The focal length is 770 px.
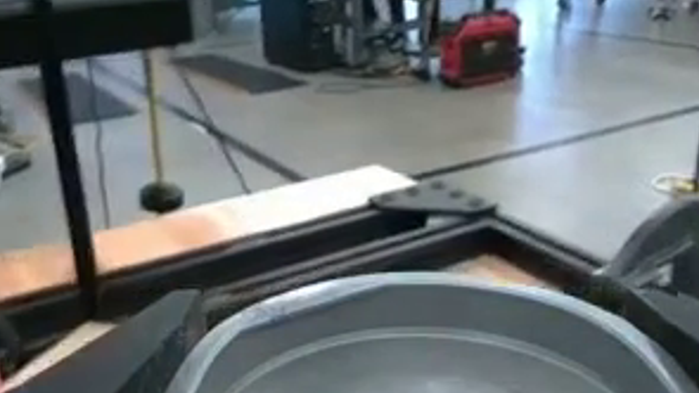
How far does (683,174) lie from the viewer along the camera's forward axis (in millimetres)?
3166

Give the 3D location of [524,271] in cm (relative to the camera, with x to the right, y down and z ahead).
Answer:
(10.3, 4.4, 45.5)

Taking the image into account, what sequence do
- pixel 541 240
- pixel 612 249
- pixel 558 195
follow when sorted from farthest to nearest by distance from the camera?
pixel 558 195 → pixel 612 249 → pixel 541 240

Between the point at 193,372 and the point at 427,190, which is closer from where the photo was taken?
the point at 193,372

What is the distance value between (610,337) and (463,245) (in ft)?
1.258

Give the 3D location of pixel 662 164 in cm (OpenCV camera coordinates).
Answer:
(132.7, -13.7, 326.8)

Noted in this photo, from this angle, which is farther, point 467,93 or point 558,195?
point 467,93

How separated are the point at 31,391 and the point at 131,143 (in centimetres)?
355.5

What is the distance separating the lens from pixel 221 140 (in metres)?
3.736

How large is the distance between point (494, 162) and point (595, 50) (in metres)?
2.385

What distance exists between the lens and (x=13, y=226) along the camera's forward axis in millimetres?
2956

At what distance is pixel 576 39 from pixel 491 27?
4.502 ft

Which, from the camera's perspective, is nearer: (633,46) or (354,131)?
(354,131)

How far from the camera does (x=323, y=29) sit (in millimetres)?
4886

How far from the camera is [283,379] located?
9.8cm

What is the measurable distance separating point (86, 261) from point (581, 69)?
4815 mm

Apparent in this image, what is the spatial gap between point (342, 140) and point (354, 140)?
0.058 metres

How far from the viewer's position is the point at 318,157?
353.6 centimetres

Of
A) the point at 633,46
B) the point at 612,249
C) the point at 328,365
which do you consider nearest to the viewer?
the point at 328,365

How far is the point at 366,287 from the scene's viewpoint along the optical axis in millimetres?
105

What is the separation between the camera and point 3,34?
64.5 cm

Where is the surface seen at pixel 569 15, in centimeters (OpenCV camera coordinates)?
(171.9, -141.6, 600.1)

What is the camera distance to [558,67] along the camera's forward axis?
4903 mm
